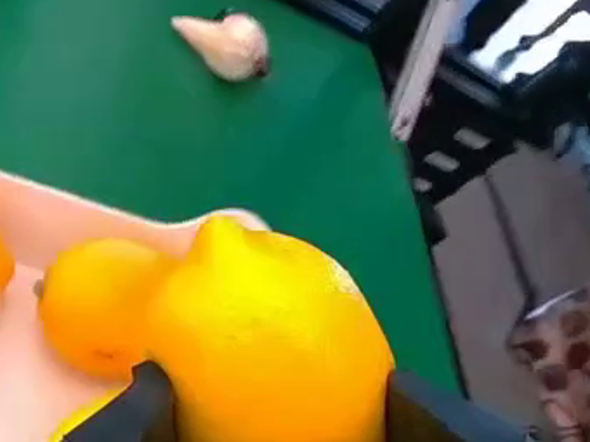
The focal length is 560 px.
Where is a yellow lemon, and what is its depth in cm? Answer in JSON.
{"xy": [271, 354], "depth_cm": 9.3}
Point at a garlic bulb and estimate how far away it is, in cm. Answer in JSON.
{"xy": [229, 40], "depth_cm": 39.4}
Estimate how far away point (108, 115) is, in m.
0.338
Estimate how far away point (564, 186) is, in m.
2.979
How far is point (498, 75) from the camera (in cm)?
66.6
